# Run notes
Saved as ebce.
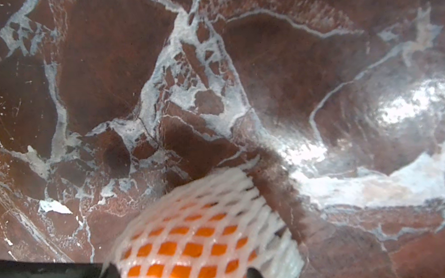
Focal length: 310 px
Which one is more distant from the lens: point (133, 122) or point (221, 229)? Point (133, 122) is further away.
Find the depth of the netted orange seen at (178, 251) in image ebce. Roughly 130 mm.
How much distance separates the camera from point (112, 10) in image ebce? 138 mm from the camera.
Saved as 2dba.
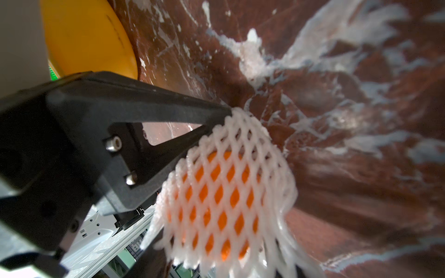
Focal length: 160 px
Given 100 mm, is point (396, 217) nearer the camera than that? Yes.
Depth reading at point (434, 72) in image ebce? It's 121 mm away.
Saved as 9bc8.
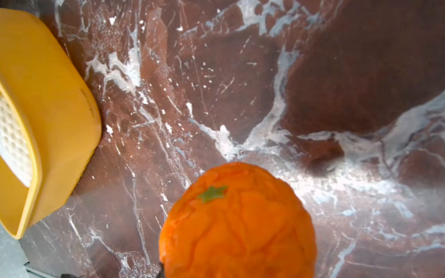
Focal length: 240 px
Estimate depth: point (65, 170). 231 mm.
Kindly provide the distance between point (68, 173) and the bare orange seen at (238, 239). It comes to 231 mm.
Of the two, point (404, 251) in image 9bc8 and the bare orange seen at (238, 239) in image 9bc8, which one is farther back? I'd go with point (404, 251) in image 9bc8.
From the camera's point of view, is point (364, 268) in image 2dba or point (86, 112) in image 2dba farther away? Point (364, 268) in image 2dba, by depth.
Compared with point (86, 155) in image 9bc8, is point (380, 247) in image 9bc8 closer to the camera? Yes.
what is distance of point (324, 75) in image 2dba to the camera 58 mm or so.
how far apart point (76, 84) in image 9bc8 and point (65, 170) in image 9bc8 About 74 mm, straight-line.
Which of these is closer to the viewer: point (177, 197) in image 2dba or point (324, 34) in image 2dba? Point (324, 34) in image 2dba, I think.
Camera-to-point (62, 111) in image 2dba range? About 60 mm.
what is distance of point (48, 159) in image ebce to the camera Looks like 189 mm.
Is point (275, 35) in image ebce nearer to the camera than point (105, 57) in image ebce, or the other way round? That's point (275, 35) in image ebce.
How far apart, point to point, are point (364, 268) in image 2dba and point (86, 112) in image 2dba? About 154 mm apart.
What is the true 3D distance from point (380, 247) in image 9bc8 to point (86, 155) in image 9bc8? roughly 247 mm
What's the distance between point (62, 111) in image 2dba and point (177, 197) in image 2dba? They're about 56 mm apart.
